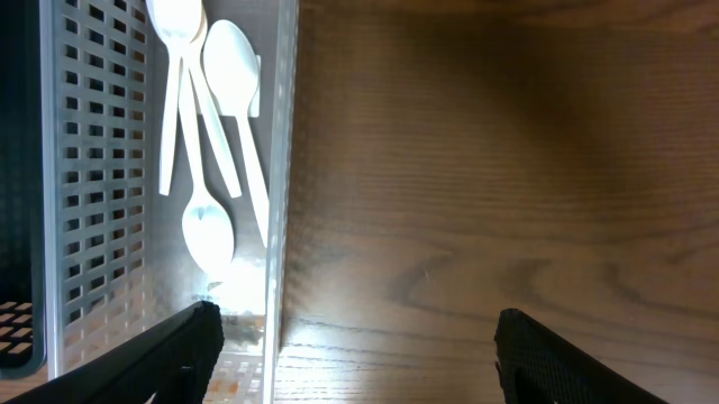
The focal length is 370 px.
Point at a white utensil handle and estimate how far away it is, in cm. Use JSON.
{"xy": [255, 178], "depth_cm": 27.2}
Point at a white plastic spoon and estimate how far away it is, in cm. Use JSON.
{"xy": [208, 233], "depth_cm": 27.5}
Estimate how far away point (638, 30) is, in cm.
27.2
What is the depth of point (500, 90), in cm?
27.5
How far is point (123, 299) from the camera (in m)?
0.255
